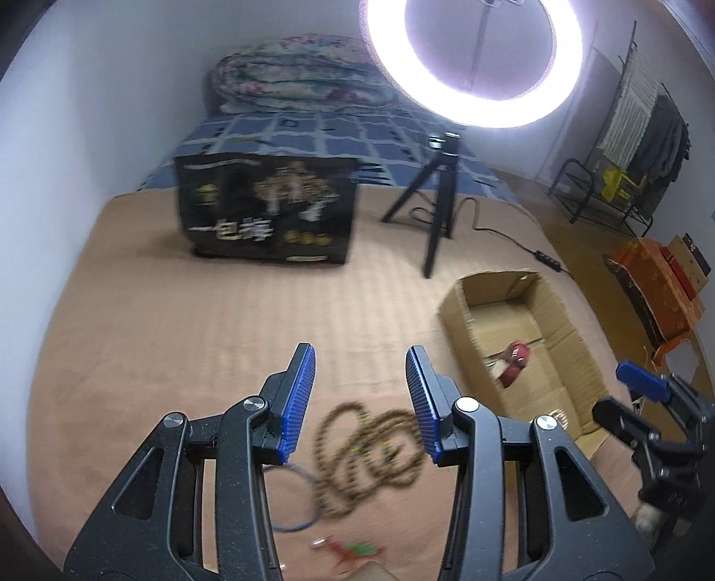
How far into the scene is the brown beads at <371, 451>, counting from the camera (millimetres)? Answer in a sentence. The camera is separated from the brown beads at <371, 451> by 223 mm.
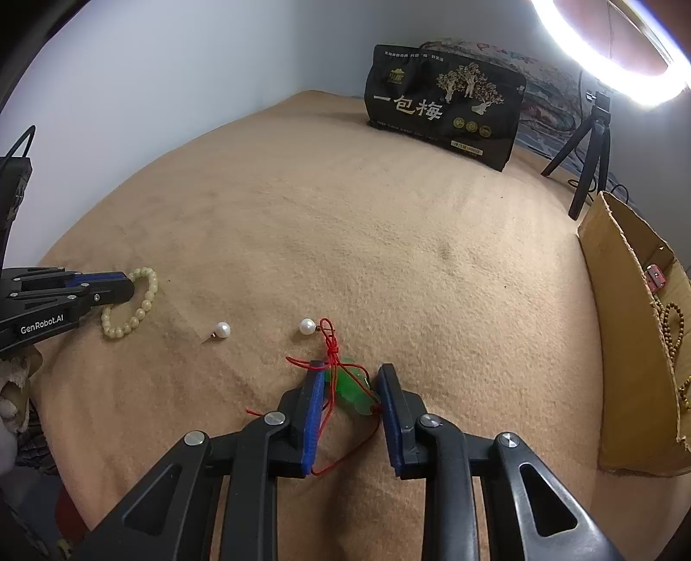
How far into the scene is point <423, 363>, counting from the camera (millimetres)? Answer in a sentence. The camera is separated from point <423, 363> by 125 mm.
